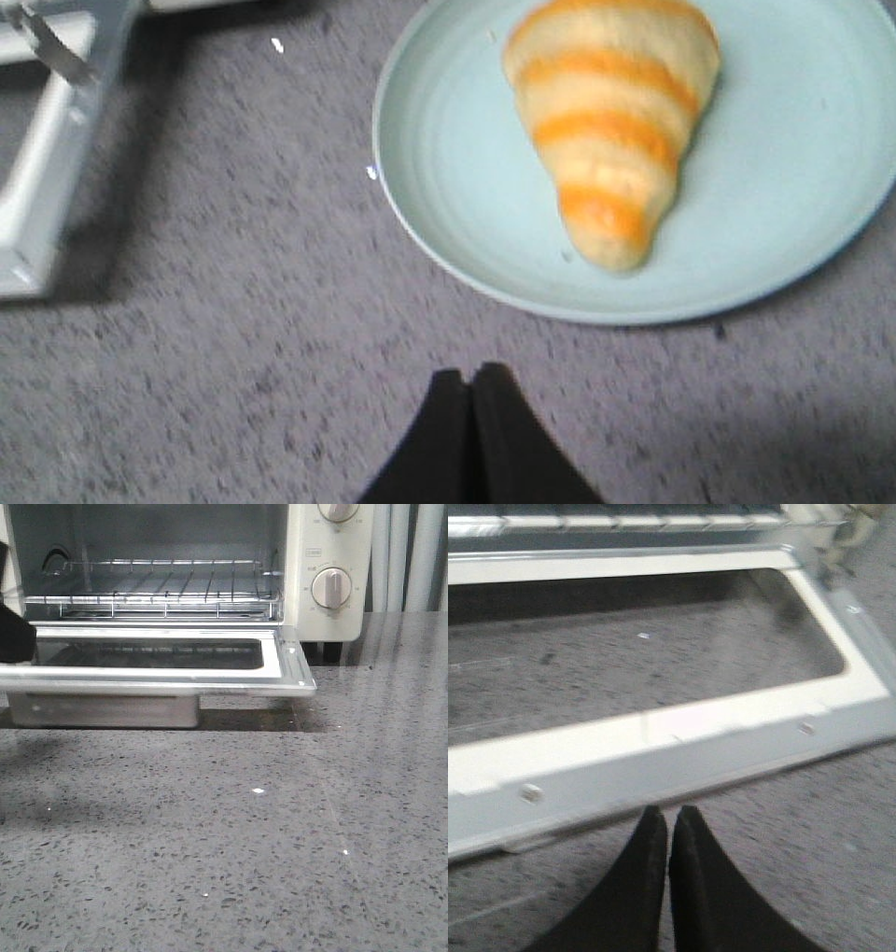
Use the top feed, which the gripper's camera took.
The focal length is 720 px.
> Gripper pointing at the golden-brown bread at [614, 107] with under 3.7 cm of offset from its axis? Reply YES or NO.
NO.
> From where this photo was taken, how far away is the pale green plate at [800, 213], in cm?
About 26.4 cm.
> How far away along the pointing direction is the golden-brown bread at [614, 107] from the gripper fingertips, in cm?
About 15.9 cm.
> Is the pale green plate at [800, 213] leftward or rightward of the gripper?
Right.
